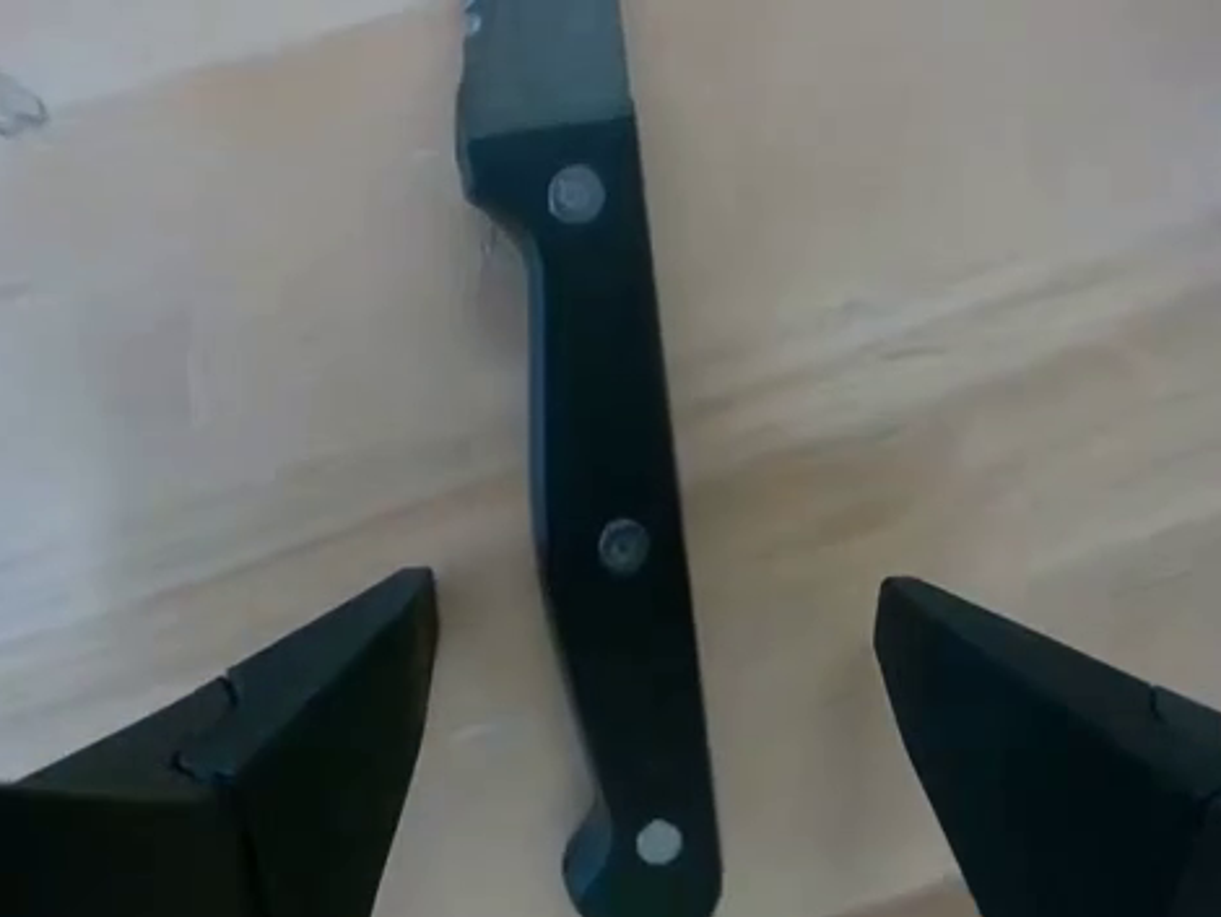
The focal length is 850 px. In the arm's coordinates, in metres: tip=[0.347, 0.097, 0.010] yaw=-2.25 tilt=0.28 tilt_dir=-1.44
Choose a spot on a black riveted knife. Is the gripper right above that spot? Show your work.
Black riveted knife: pixel (609, 520)
Where the gripper would land: (652, 622)
Gap right in the picture ≈ -0.010 m
Gap up in the picture ≈ 0.017 m
Picture right, in the arm's axes = (cos(yaw), sin(yaw)) = (cos(-2.25), sin(-2.25)) = (-0.628, -0.778)
Picture up, in the arm's axes = (-sin(yaw), cos(yaw)) = (0.778, -0.628)
Move = gap right × picture right + gap up × picture up = -0.010 × (-0.628, -0.778) + 0.017 × (0.778, -0.628) = (0.020, -0.003) m
New position = tip + move = (0.347, 0.097) + (0.020, -0.003) = (0.367, 0.094) m
Distance to move = √(0.020² + (-0.003)²) = 0.02022 m
Lined up (within 0.02 m)? 0.02022 ≥ 0.02, so no
